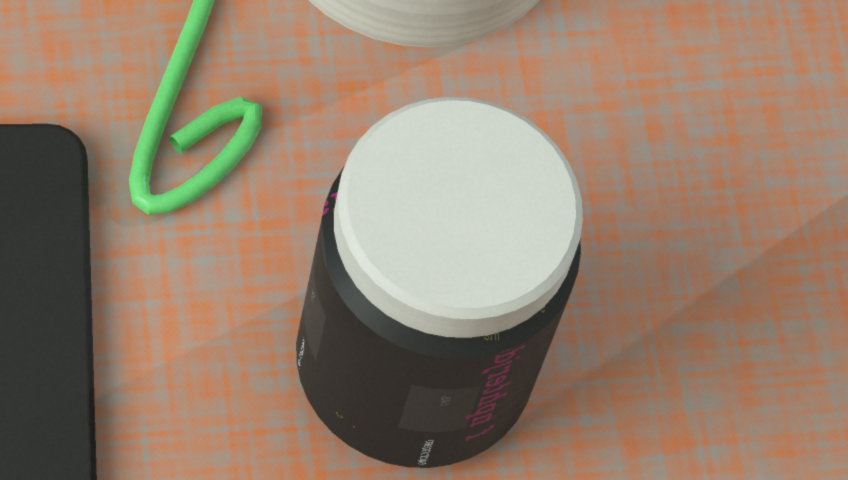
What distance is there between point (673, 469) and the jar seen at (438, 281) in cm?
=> around 12.5 cm
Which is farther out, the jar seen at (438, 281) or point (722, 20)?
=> point (722, 20)
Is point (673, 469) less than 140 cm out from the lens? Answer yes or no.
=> yes
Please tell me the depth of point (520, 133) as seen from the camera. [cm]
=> around 74.5 cm
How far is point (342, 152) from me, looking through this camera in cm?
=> around 84.9 cm
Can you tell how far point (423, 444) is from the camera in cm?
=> around 79.0 cm
